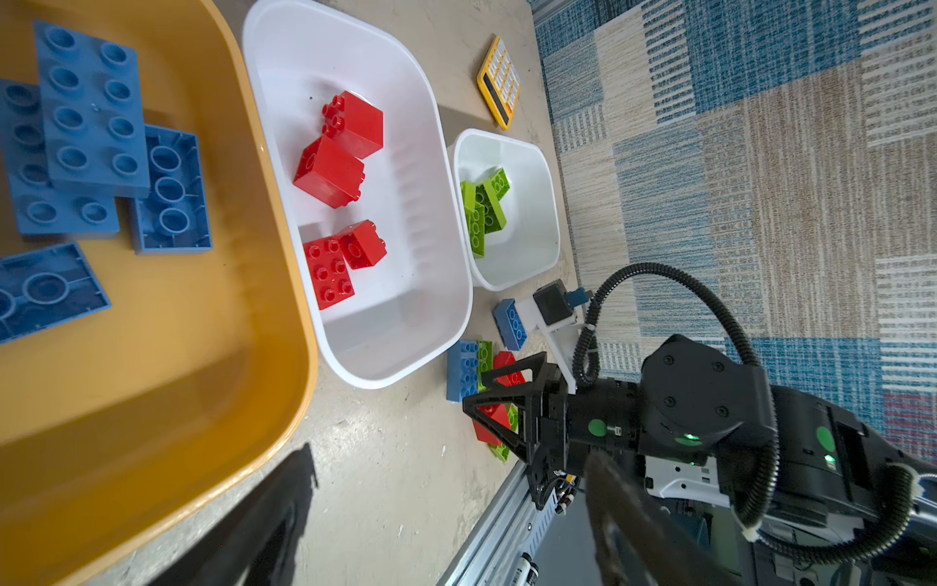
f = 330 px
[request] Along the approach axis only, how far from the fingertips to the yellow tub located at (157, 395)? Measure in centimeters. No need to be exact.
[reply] 8 cm
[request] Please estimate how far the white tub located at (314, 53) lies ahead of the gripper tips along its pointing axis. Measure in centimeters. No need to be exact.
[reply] 24 cm
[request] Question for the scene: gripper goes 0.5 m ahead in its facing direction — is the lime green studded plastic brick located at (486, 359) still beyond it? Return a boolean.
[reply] false
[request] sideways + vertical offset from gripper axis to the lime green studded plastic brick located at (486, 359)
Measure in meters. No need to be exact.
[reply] right by 0.05 m, down by 0.18 m
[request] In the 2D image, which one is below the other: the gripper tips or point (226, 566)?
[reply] point (226, 566)
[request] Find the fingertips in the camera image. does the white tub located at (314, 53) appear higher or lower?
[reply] higher
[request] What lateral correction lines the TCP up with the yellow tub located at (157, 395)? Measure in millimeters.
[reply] left by 164 mm
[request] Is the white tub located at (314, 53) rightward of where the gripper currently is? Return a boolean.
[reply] false
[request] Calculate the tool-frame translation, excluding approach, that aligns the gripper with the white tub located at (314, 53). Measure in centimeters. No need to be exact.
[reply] left by 10 cm, up by 12 cm
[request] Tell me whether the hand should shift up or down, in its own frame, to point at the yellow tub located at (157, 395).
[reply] down
